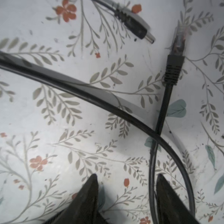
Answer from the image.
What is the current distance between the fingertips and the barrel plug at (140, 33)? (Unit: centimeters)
10.6 cm
